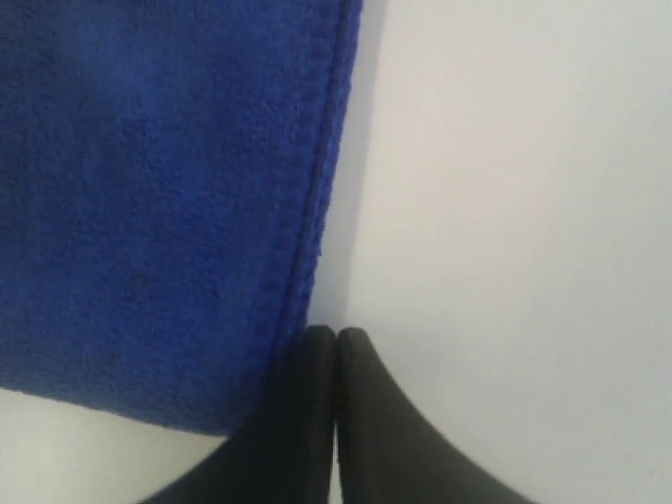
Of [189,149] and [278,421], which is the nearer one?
[278,421]

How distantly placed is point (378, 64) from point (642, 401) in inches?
4.07

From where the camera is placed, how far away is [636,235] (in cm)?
12.4

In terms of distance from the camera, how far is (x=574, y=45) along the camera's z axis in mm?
124

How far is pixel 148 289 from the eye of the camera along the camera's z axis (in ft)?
0.405

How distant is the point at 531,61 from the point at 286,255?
0.075 meters

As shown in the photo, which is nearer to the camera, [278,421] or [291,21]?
[278,421]

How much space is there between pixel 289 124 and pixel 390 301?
0.050 meters

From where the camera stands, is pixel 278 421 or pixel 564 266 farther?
pixel 564 266

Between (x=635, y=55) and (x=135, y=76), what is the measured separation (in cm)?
11.8

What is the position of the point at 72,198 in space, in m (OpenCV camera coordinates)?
(-0.063, -0.007, 0.126)

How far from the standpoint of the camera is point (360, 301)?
0.131 meters

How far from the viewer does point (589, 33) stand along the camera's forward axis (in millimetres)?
124

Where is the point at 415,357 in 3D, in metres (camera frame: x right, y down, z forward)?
(0.020, 0.032, 0.130)

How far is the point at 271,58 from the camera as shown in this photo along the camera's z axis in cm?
12.0

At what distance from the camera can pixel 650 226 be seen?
0.124 m

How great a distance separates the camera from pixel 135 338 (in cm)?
12.3

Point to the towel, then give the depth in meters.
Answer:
(147, 190), 0.124 meters
